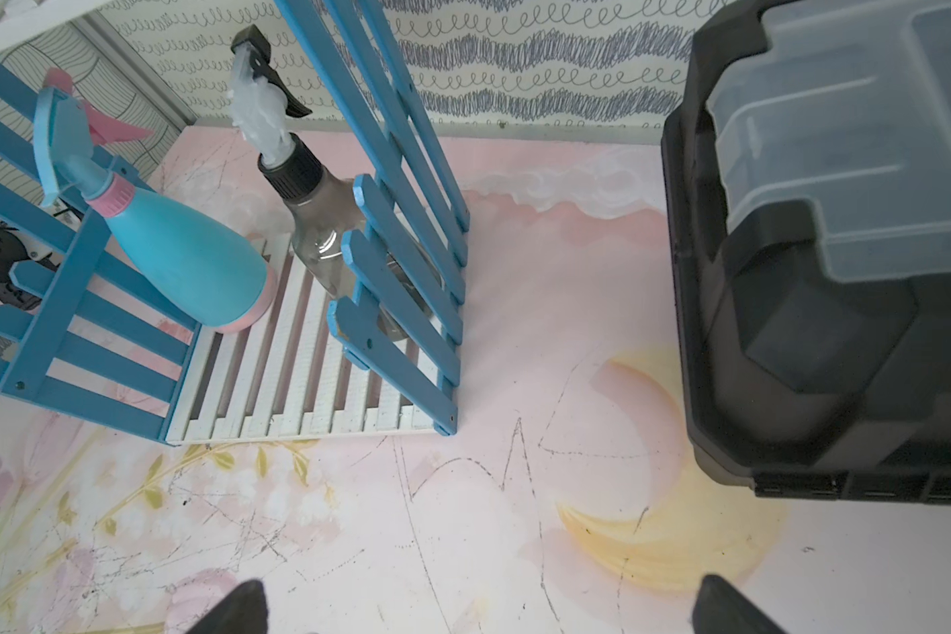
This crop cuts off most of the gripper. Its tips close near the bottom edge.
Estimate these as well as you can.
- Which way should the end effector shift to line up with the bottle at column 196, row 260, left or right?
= left
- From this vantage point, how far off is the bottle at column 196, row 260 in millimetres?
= 383
